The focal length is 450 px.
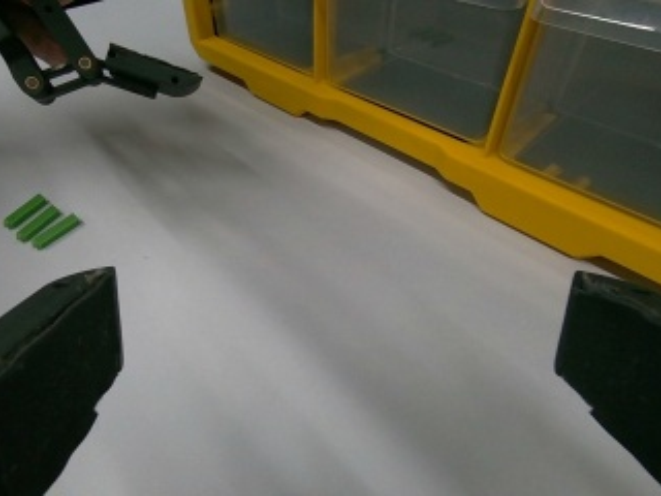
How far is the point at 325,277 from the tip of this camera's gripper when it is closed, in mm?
93

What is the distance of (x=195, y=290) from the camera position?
0.201 meters

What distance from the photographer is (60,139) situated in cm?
29.4

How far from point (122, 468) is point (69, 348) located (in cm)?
10.3

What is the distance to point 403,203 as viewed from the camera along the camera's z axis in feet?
0.790

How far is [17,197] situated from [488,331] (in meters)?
0.264

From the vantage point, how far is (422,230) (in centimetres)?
22.6

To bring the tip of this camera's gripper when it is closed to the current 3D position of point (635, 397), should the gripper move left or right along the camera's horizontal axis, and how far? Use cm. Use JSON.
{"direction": "right", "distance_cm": 5.1}

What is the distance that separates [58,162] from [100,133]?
0.037 metres

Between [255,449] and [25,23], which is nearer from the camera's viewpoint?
[255,449]

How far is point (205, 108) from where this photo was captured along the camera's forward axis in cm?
31.9

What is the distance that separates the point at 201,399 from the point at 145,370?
27mm

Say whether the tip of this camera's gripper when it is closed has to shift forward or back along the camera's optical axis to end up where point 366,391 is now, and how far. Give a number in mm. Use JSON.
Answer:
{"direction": "forward", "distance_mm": 54}

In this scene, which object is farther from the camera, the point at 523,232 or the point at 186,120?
the point at 186,120

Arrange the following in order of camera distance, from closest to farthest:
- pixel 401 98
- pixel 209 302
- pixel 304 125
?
pixel 209 302 → pixel 401 98 → pixel 304 125

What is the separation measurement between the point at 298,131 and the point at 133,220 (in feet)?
0.395

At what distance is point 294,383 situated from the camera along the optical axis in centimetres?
16.9

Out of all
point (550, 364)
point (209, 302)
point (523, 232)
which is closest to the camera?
point (550, 364)

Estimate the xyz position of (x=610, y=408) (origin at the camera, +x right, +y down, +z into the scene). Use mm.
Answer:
(49, 28, 83)

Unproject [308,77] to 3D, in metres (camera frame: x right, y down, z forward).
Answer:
(-0.015, -0.112, 0.295)

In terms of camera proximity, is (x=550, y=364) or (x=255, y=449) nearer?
(x=255, y=449)

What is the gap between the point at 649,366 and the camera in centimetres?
7.5

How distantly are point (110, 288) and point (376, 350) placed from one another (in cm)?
11.9

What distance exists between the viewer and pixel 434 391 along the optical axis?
0.549 feet

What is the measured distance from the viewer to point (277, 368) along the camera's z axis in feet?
0.568

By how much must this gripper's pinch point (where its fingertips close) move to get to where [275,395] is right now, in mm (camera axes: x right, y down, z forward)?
(-20, 48, 53)

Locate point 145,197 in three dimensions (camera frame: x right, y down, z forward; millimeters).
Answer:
(-105, -29, 248)
